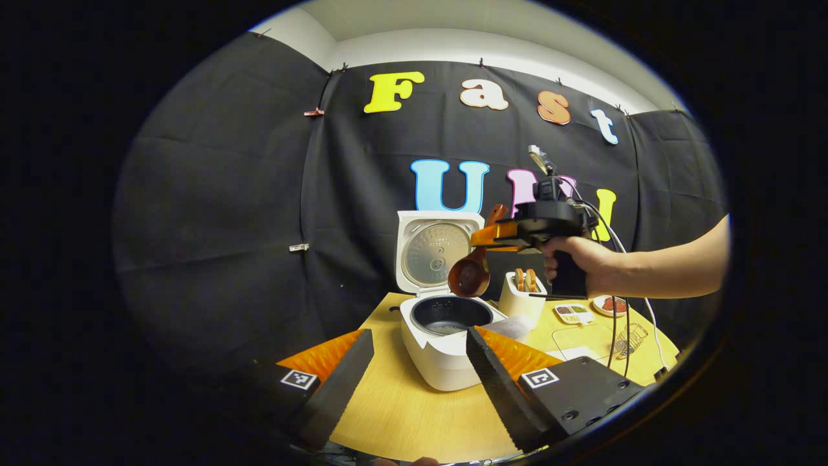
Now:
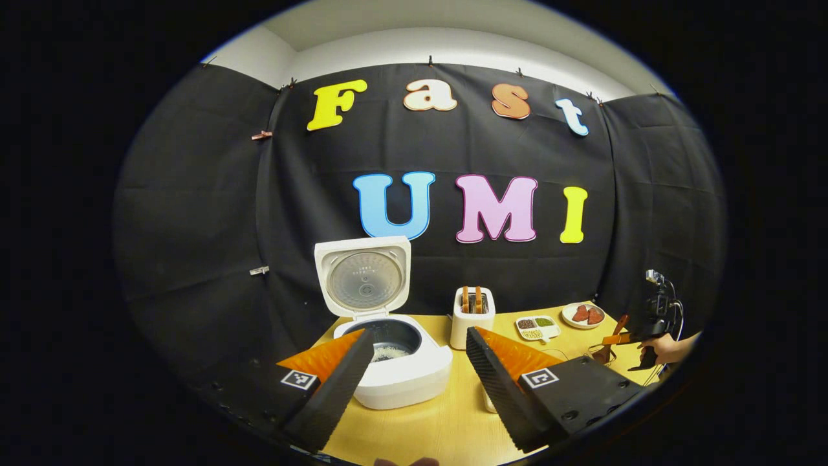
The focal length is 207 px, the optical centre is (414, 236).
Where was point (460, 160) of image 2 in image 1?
[511, 155]
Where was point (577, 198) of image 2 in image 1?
[608, 200]
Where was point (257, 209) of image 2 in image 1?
[303, 184]
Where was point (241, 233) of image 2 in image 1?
[284, 206]
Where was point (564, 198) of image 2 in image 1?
[597, 198]
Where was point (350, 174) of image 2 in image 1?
[407, 157]
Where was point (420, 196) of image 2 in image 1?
[475, 184]
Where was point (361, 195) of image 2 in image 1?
[418, 177]
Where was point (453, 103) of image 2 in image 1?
[505, 104]
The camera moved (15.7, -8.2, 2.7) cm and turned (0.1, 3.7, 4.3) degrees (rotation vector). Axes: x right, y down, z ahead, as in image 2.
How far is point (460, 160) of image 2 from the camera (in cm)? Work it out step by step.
Same point in image 1: (511, 155)
Lens distortion: too large to triangulate
Depth ≈ 75.7 cm
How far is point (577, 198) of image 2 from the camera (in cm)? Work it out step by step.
Same point in image 1: (608, 200)
Lens distortion: too large to triangulate
Depth ≈ 71.5 cm
